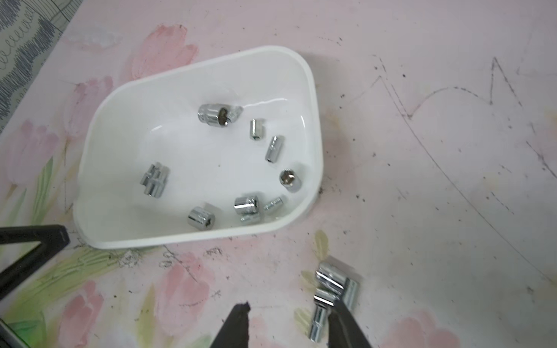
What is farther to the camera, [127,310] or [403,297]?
[127,310]

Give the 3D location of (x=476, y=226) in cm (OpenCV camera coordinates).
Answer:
(16.8, 4.2, 21.2)

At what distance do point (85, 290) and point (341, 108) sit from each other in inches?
13.71

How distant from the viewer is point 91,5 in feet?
1.548

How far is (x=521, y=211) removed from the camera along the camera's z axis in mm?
206

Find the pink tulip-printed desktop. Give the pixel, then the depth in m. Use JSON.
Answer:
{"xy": [457, 168], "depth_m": 0.228}

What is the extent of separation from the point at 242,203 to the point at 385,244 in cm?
14.0

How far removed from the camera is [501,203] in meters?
0.211

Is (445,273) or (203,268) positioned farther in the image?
(203,268)

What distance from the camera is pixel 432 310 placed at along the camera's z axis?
8.04 inches

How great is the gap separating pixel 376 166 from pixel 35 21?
633 mm

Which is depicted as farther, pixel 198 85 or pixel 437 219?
pixel 198 85

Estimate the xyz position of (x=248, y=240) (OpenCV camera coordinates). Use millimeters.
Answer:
(-30, 63, 264)

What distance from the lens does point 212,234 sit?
0.202 meters

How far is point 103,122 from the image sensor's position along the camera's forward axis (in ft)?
0.943

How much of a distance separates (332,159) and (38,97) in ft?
1.626

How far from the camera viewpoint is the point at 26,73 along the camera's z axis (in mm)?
479

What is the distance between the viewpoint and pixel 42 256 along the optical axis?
19.4cm
